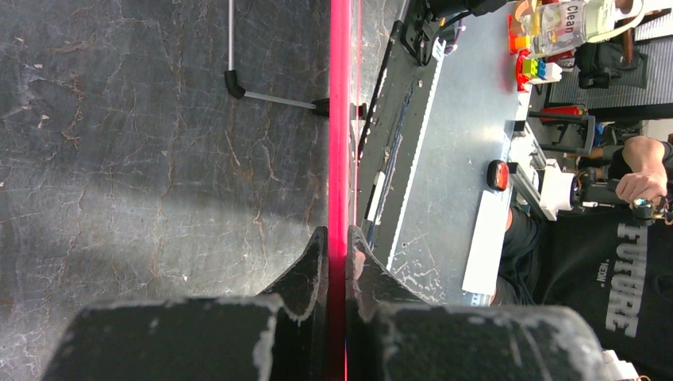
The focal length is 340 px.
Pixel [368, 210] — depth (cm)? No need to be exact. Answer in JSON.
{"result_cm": 46}
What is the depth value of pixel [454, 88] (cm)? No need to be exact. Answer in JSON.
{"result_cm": 61}
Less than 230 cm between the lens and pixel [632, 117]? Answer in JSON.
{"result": false}
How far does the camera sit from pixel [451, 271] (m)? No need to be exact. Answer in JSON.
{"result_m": 0.66}
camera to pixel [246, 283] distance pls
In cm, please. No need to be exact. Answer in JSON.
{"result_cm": 33}
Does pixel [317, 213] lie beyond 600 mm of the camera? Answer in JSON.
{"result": false}
